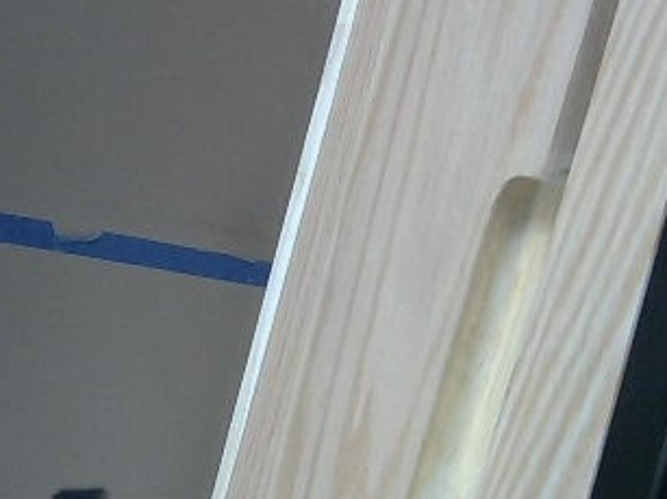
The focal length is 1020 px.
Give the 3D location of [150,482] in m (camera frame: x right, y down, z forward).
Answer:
(-0.067, 0.086, 0.371)

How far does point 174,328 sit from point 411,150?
0.125 meters

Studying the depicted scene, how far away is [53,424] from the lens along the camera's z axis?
13.97 inches

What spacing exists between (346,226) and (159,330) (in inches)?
3.46

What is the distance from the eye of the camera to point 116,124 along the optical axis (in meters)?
0.343

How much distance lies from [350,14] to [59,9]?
97 mm

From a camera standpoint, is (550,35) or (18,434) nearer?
(550,35)

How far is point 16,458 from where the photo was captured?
35.3cm

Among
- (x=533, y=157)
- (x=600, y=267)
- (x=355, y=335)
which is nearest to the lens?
(x=600, y=267)

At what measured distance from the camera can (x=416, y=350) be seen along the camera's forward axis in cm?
25.7

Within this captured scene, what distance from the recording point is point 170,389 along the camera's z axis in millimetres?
367

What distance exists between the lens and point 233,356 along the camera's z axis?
0.374m

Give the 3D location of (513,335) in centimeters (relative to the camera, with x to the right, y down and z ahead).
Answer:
(4.2, 2.0, 23.7)

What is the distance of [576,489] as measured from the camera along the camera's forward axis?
0.629ft

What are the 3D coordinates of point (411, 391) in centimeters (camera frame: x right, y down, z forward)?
(2.0, 3.6, 25.4)

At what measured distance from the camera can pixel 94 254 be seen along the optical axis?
0.349 meters

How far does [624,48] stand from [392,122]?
103 millimetres

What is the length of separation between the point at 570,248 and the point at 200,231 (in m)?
0.179

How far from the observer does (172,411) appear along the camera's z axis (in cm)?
36.9

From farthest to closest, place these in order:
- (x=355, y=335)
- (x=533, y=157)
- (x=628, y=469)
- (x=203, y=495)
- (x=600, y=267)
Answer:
(x=203, y=495), (x=355, y=335), (x=533, y=157), (x=600, y=267), (x=628, y=469)

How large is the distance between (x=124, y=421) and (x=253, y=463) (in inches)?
1.99

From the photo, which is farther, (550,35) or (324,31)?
(324,31)

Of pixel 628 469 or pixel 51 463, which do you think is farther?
pixel 51 463
